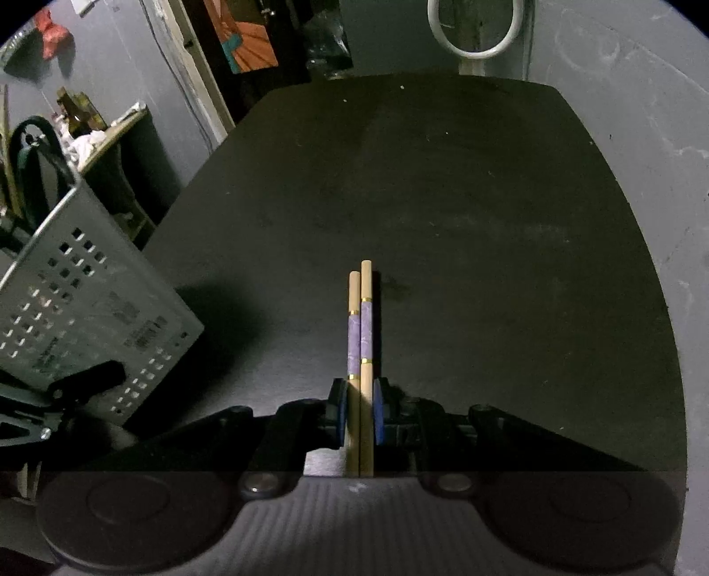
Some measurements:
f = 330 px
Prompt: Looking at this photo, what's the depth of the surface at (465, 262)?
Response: 21.6cm

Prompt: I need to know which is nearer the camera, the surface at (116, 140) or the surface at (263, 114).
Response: the surface at (263, 114)

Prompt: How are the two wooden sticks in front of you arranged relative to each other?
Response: Side by side, parallel

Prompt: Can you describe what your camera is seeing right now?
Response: My gripper is over a dark tabletop with a pair of patterned wooden sticks between its fingers, and a grey perforated basket stands to the left.

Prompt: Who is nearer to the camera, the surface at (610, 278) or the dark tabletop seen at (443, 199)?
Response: the surface at (610, 278)

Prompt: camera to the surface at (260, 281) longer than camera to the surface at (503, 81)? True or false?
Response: false

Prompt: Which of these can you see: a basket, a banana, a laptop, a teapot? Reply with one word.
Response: Basket

